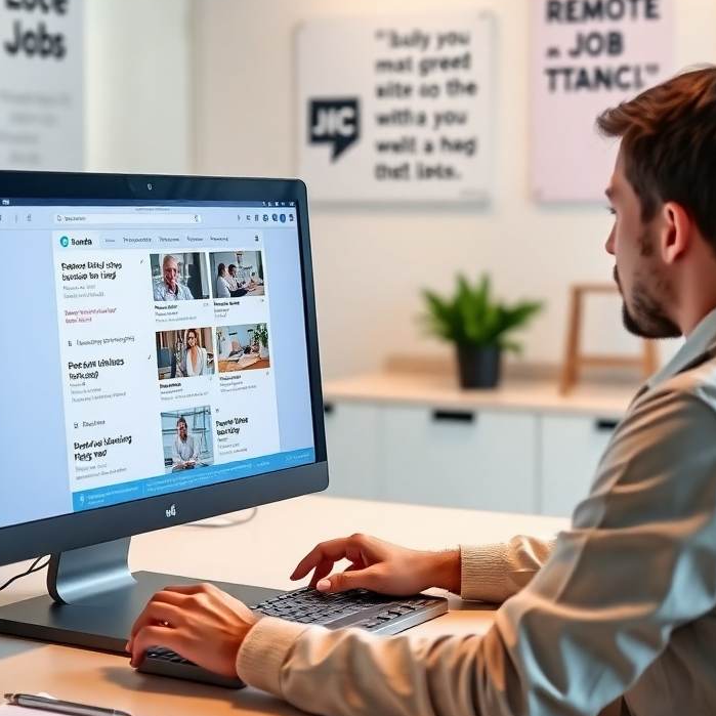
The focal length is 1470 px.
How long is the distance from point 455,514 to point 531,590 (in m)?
0.96

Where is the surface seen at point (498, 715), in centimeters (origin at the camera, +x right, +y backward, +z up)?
(11, -116, -28)

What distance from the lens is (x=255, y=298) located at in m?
1.65

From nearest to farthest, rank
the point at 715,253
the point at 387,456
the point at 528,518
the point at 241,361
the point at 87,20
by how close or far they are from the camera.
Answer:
1. the point at 715,253
2. the point at 241,361
3. the point at 528,518
4. the point at 387,456
5. the point at 87,20

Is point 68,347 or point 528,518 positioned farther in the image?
point 528,518

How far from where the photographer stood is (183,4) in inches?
212

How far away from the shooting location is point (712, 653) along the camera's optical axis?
3.96ft

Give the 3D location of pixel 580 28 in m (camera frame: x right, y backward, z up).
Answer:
(0.71, -4.62, 1.05)

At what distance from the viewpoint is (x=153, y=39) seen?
18.0 ft

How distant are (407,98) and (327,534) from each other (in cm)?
315

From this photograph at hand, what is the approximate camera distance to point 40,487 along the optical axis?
1403 millimetres

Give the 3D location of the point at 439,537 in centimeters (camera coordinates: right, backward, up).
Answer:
(11, -197, -24)

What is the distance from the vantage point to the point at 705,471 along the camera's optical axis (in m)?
1.15

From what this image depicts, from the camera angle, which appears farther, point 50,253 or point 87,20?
point 87,20

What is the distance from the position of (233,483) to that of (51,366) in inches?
11.2

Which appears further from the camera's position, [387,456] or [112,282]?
[387,456]

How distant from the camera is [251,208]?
5.42 feet

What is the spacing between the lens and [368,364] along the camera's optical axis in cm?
511

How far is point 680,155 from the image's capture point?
129cm

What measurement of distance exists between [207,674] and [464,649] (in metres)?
0.27

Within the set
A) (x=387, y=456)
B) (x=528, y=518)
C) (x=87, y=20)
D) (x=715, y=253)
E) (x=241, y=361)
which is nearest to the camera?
(x=715, y=253)

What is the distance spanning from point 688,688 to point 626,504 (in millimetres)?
188

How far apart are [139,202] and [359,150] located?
354 cm
